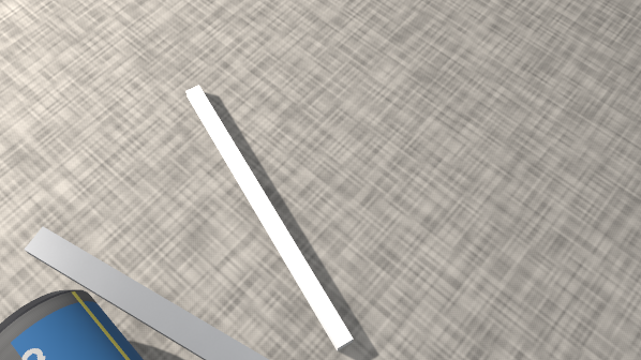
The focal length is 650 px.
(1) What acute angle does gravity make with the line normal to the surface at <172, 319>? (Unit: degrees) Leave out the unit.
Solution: 0
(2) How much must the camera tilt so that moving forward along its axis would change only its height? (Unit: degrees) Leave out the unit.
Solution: 27
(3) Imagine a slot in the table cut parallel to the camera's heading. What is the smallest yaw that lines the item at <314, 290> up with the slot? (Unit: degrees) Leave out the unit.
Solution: 35
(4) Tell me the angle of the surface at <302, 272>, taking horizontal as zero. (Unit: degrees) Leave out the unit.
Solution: 1
